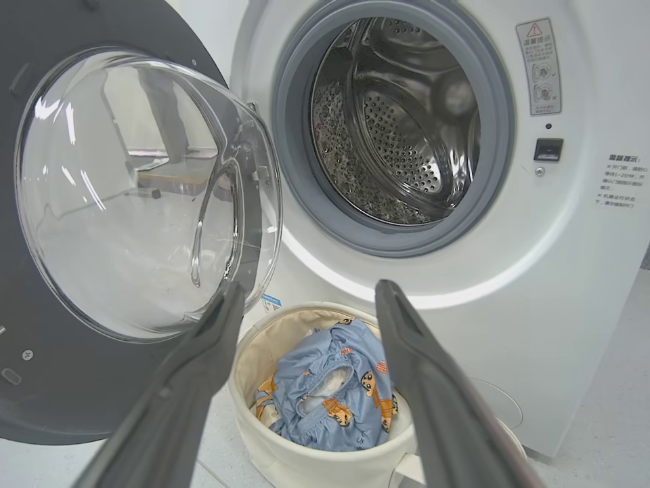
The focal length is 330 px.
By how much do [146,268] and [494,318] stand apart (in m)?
0.42

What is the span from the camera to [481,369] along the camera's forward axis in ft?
1.64

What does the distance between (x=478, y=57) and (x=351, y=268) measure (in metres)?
0.36

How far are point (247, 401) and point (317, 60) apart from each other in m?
0.52

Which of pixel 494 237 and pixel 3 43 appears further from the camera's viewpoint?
pixel 494 237

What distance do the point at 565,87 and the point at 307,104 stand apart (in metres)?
0.34

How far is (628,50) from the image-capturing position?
26.1cm

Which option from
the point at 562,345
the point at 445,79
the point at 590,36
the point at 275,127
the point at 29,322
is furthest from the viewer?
the point at 445,79

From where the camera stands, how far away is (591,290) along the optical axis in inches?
14.23

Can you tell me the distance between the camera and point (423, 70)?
70.4 centimetres

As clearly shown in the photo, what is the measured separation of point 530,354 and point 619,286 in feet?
0.47

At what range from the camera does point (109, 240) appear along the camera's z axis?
28.0 centimetres

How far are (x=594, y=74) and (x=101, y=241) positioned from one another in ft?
1.44

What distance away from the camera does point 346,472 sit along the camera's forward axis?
0.37m

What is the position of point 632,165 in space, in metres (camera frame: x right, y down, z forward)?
(0.267, -0.069, 0.293)

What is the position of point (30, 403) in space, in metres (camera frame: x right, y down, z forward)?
(-0.218, 0.118, 0.230)

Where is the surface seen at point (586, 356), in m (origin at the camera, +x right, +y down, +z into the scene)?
(0.307, 0.132, 0.398)

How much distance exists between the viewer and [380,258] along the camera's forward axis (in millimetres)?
547

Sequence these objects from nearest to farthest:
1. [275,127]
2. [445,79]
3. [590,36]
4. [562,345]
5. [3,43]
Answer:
[3,43], [590,36], [562,345], [275,127], [445,79]

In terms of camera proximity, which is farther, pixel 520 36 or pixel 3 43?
pixel 520 36

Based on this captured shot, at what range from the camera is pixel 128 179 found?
0.29 metres

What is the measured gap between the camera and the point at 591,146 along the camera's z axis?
0.31 meters

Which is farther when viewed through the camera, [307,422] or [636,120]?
[307,422]
